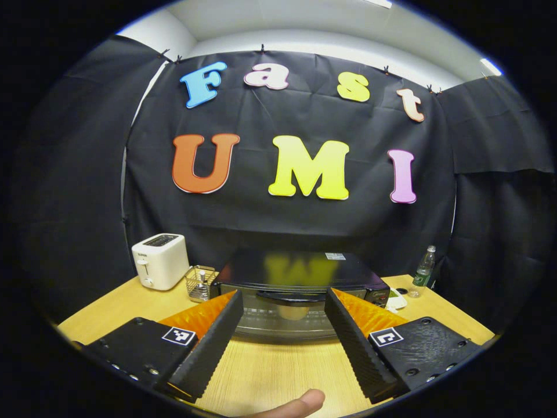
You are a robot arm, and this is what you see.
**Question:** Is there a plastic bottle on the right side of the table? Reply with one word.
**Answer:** Yes

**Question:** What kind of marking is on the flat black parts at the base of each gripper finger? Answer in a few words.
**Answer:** Black-and-white square fiducial markers

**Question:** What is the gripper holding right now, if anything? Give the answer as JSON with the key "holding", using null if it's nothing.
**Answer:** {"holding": null}

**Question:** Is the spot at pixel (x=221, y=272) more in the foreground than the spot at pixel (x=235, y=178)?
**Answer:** yes

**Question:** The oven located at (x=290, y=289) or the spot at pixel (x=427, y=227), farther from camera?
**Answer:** Comparing the oven located at (x=290, y=289) with the spot at pixel (x=427, y=227), the object at greater depth is the spot at pixel (x=427, y=227).

